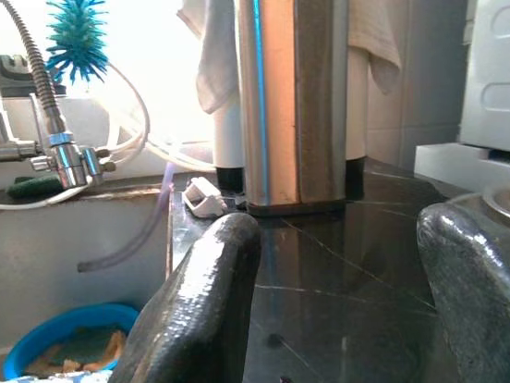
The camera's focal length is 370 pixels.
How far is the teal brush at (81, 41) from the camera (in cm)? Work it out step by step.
Actual span ≈ 4.5 cm
Opposite edges: (54, 41), (103, 41)
Span in the image = 103 - 54 = 49 px
Distance from the camera = focal length * actual span / span in the image = 370 * 4.5 / 49 = 34.0 cm
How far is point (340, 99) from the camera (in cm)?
35.9
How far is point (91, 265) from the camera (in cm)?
52.8
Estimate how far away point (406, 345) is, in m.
0.18
